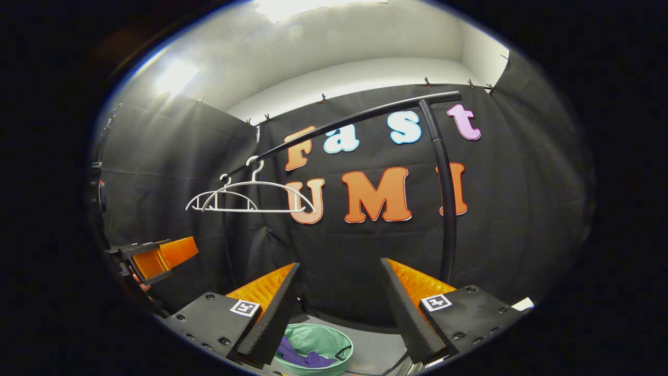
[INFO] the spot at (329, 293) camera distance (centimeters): 94.9
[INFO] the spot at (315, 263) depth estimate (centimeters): 101.4
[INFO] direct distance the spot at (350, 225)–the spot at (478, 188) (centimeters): 77.9
